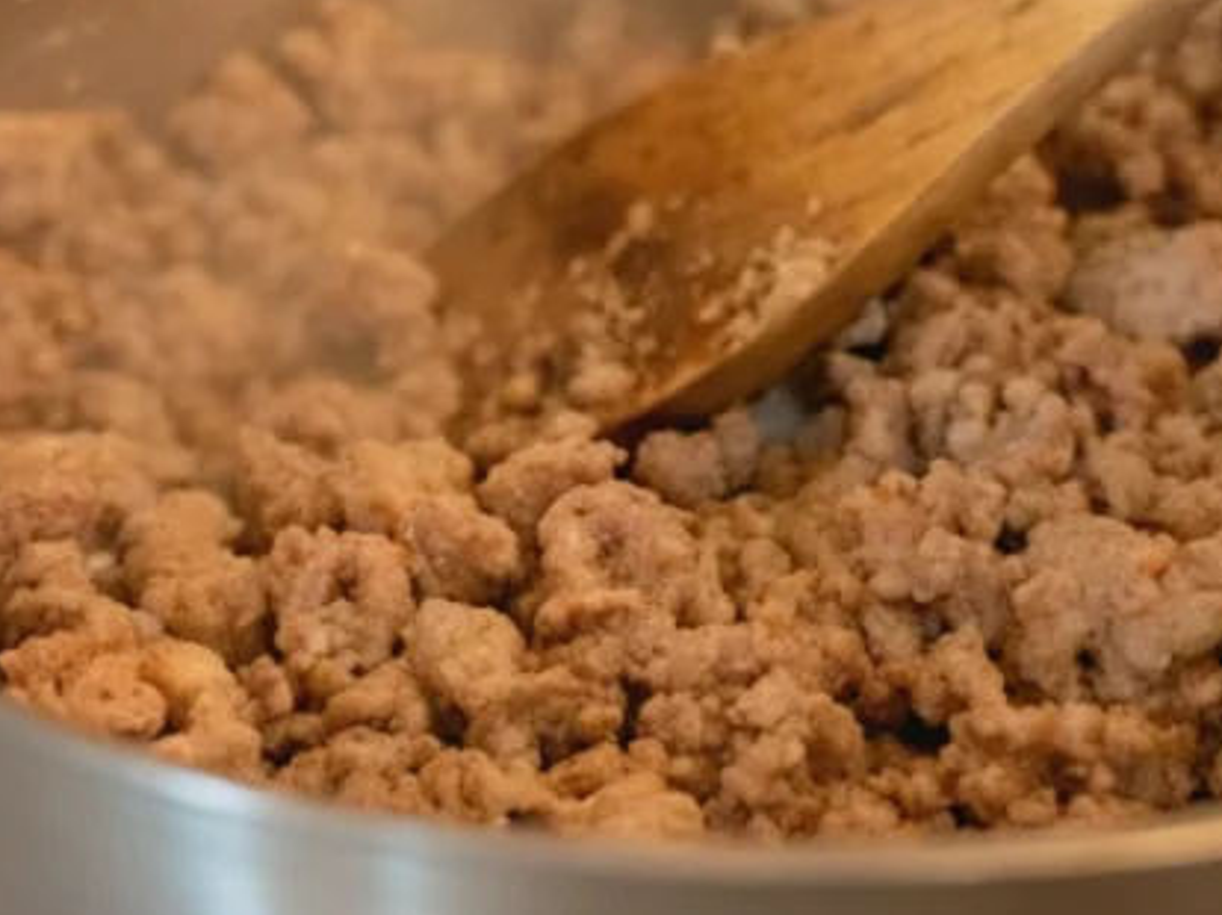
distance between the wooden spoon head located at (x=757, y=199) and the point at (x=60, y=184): 8.7 centimetres
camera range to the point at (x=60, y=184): 54.6 centimetres
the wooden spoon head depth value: 53.9 centimetres
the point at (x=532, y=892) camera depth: 35.7 centimetres
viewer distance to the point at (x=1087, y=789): 46.2 centimetres
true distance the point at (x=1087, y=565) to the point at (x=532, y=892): 13.2 centimetres
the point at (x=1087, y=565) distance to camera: 47.6 centimetres
